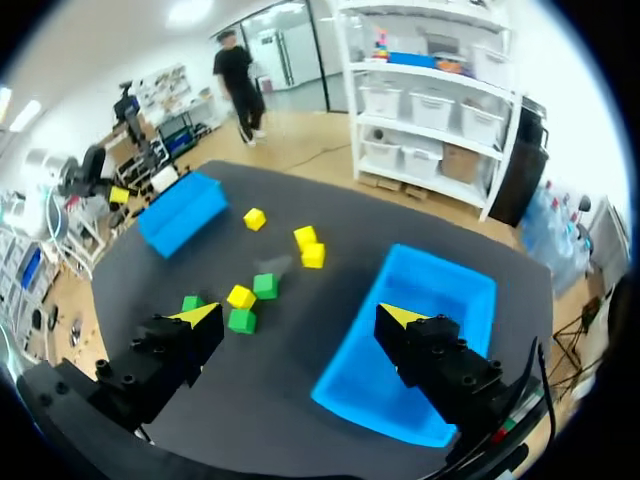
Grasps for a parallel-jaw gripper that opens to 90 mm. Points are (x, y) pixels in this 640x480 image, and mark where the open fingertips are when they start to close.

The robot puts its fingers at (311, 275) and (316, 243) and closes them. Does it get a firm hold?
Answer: No

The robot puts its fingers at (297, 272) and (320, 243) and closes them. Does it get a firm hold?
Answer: No

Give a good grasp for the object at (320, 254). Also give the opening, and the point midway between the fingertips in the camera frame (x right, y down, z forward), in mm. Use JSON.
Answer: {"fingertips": [[297, 262], [331, 254]], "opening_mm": 60, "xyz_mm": [13, 44, 365]}

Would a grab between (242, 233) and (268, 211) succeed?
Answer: Yes

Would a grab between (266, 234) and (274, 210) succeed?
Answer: No

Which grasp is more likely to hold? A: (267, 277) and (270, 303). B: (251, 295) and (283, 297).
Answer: A

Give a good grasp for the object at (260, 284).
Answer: [[266, 310], [268, 270]]

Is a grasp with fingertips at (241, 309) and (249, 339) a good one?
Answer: No

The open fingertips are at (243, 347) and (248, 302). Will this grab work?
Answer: No

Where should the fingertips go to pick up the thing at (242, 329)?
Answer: [[224, 327], [267, 320]]

